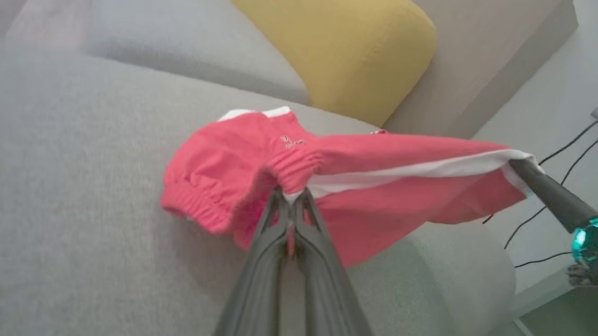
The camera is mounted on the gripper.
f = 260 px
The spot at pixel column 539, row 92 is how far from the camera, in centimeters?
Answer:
I'd say 75.1 centimeters.
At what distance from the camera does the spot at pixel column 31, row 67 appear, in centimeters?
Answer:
It's about 24.8 centimeters away.
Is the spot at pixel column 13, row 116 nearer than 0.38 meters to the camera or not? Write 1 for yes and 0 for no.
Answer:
1
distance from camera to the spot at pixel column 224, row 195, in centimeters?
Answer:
It's about 18.0 centimeters away.
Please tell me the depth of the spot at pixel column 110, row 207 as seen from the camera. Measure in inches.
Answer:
7.1 inches from the camera.
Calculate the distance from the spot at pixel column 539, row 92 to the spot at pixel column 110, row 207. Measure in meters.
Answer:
About 1.041 meters apart.
